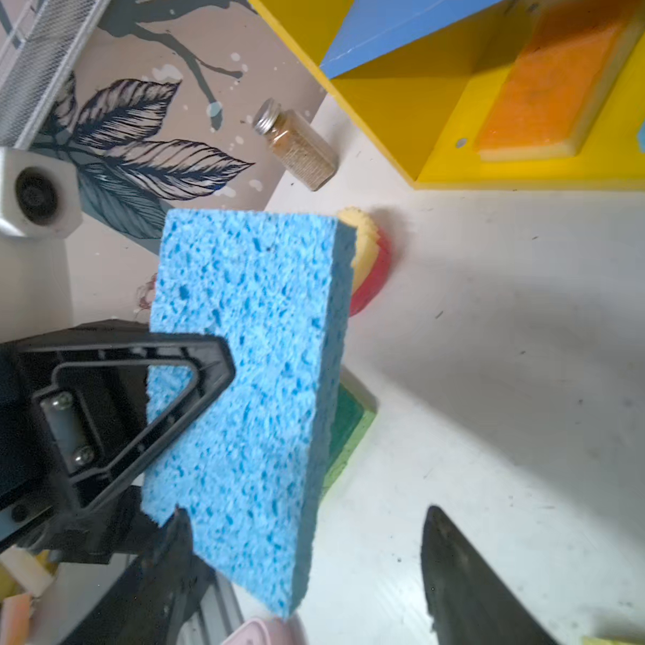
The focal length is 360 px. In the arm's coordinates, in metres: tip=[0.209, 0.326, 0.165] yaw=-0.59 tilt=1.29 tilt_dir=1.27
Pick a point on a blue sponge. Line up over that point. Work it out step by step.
Blue sponge: pixel (252, 272)
Spot straight below the gripper: (520, 579)
Offset right in the image ≈ 0.004 m
Offset up in the image ≈ 0.066 m
Image right, in the arm's axes = (cos(yaw), sin(yaw)) = (cos(-0.59), sin(-0.59)) = (0.831, -0.556)
Image up, in the arm's axes = (-sin(yaw), cos(yaw)) = (0.556, 0.831)
Move = offset right · image right + offset up · image up = 0.004 · (0.831, -0.556) + 0.066 · (0.556, 0.831) = (0.040, 0.053) m
New position = tip + move = (0.209, 0.326) + (0.040, 0.053) = (0.249, 0.379) m
Distance to move = √(0.040² + 0.053²) = 0.066 m
Lined up before the move (within 0.02 m)? 0.066 ≥ 0.02, so no
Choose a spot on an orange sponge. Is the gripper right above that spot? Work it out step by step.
Orange sponge: pixel (568, 65)
Spot straight below the gripper: (520, 579)
Offset right in the image ≈ 0.144 m
Offset up in the image ≈ 0.252 m
Image right, in the arm's axes = (cos(yaw), sin(yaw)) = (cos(-0.59), sin(-0.59)) = (0.831, -0.556)
Image up, in the arm's axes = (-sin(yaw), cos(yaw)) = (0.556, 0.831)
Move = offset right · image right + offset up · image up = 0.144 · (0.831, -0.556) + 0.252 · (0.556, 0.831) = (0.260, 0.129) m
New position = tip + move = (0.209, 0.326) + (0.260, 0.129) = (0.469, 0.455) m
Distance to move = √(0.260² + 0.129²) = 0.290 m
Lined up (within 0.02 m)? 0.290 ≥ 0.02, so no
